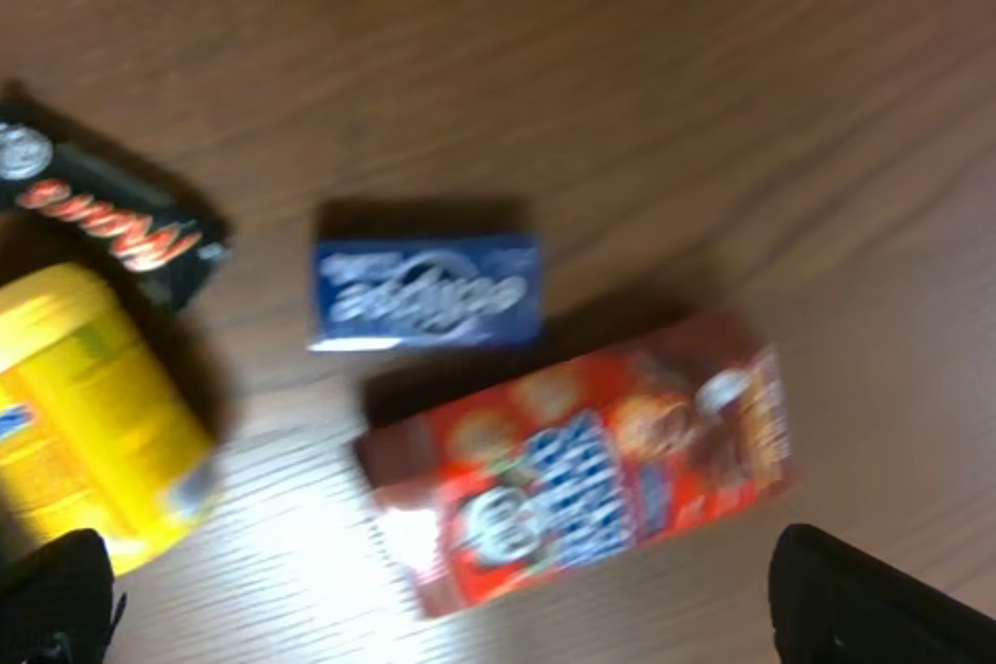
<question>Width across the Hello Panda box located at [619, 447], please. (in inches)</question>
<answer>Around 2.7 inches.</answer>
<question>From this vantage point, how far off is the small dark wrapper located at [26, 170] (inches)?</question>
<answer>Around 8.4 inches.</answer>
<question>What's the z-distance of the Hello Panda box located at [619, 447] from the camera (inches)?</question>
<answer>Around 9.0 inches.</answer>
